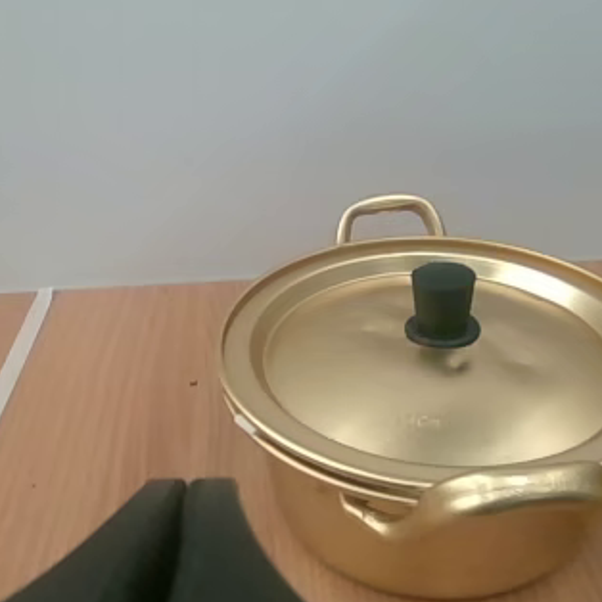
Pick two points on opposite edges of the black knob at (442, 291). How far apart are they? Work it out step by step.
Actual size ≈ 3.2 cm
Opposite edges: (442, 261), (442, 347)
Apparent size = 347 - 261 = 86 px
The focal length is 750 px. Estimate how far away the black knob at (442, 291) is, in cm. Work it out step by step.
Distance = focal length * actual size / apparent size = 750 * 3.2 / 86 = 27.9 cm
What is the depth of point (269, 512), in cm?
31.5
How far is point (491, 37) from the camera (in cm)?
41.7
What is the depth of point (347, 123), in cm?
44.2
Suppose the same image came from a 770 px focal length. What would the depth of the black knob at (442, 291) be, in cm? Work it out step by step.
Distance = focal length * actual size / apparent size = 770 * 3.2 / 86 = 28.7 cm
